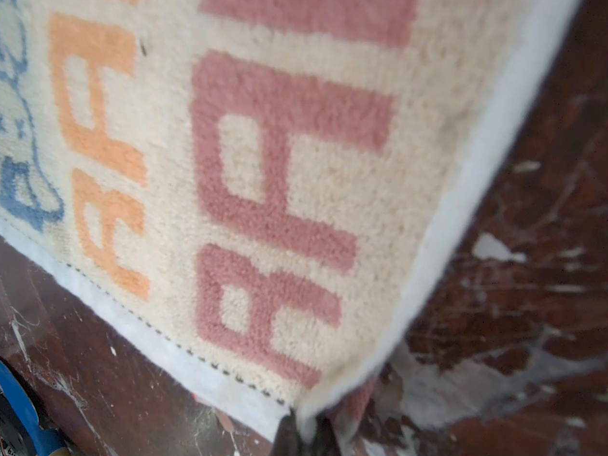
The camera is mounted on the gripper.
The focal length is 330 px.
The vector from the surface at x=99, y=345 to the surface at x=217, y=332 has a length of 10.6 centimeters.
The depth of the surface at x=32, y=222 exceeds that of the surface at x=217, y=332 by 4.4 centimeters.
The depth of the surface at x=111, y=330 is 15.5 centimeters.
The direct distance between the surface at x=111, y=330 and the surface at x=32, y=222 works out to 5.9 centimeters.
Between the surface at x=157, y=199 and the surface at x=434, y=255, the greater distance from the camera belongs to the surface at x=157, y=199.
Out of the surface at x=99, y=345 and the surface at x=57, y=418, the one further from the camera is the surface at x=57, y=418.
